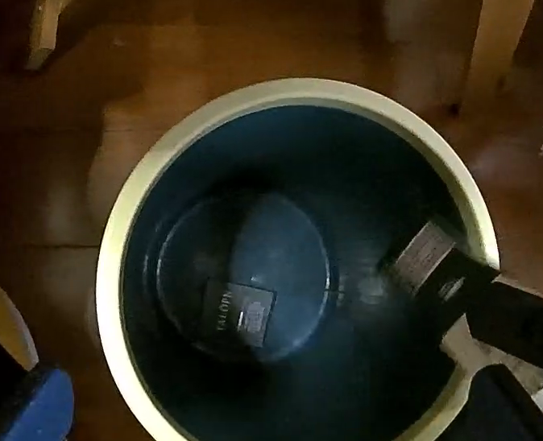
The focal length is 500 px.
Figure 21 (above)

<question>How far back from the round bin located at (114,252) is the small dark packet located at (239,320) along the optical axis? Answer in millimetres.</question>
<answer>Approximately 251 mm</answer>
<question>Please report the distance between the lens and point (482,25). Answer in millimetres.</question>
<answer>Approximately 306 mm</answer>
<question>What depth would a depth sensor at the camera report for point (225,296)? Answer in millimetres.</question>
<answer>Approximately 492 mm</answer>
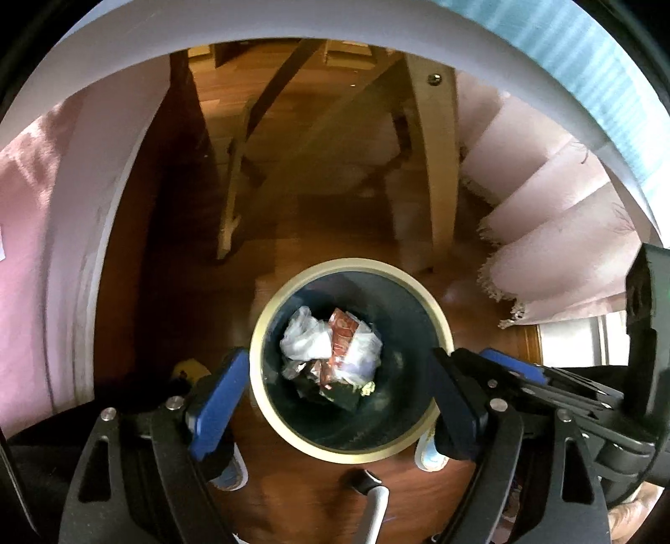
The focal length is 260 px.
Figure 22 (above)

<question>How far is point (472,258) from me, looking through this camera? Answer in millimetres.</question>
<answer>Approximately 634 mm</answer>
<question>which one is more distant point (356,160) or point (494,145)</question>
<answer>Point (356,160)</answer>
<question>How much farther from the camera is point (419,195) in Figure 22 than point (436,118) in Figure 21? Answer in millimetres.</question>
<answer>99 mm</answer>
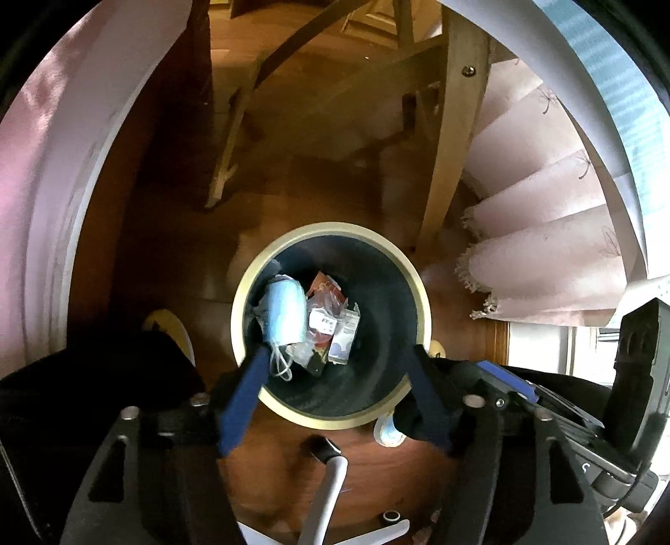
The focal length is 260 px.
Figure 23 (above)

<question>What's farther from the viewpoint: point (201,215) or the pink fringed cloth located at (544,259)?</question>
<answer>Point (201,215)</answer>
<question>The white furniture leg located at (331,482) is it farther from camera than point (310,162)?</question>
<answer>No</answer>
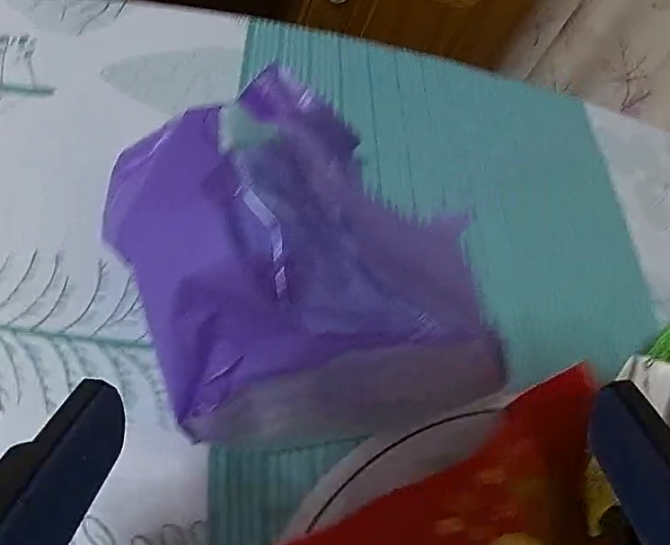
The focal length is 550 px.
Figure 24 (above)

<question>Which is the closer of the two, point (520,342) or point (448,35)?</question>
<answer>Point (520,342)</answer>
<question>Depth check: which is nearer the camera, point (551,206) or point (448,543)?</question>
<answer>Point (448,543)</answer>
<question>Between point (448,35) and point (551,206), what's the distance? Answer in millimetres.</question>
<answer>Approximately 631 mm</answer>
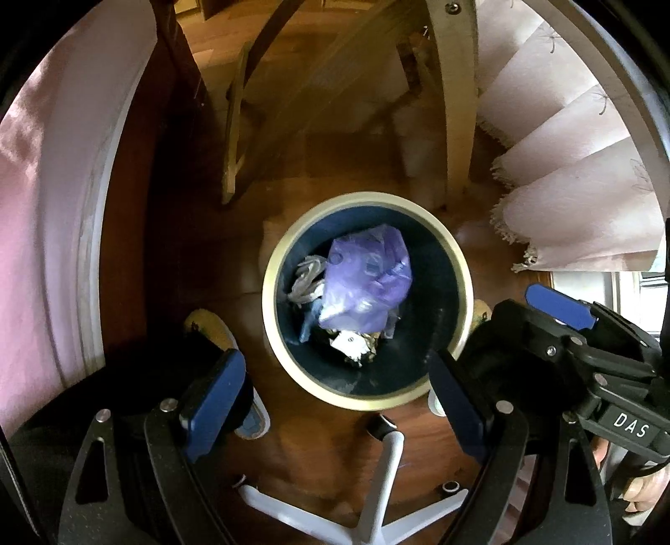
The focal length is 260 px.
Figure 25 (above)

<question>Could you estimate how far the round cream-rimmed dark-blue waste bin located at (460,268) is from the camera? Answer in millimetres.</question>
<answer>Approximately 283 mm</answer>
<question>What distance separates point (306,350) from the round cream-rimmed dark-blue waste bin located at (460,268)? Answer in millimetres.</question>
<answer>Approximately 232 mm</answer>
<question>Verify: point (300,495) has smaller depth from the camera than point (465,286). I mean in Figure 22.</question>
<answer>Yes</answer>
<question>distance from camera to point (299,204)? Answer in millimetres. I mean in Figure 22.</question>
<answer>Approximately 598 mm</answer>
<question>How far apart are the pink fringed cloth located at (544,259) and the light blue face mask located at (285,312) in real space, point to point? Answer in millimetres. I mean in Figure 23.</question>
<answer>Approximately 472 mm</answer>
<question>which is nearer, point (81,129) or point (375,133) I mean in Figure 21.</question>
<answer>Point (375,133)</answer>
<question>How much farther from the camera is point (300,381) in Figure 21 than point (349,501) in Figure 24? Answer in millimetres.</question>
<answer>249 mm</answer>
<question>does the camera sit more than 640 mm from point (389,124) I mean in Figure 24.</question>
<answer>No</answer>
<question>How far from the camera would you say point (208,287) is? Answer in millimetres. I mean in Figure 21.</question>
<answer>Approximately 488 mm</answer>
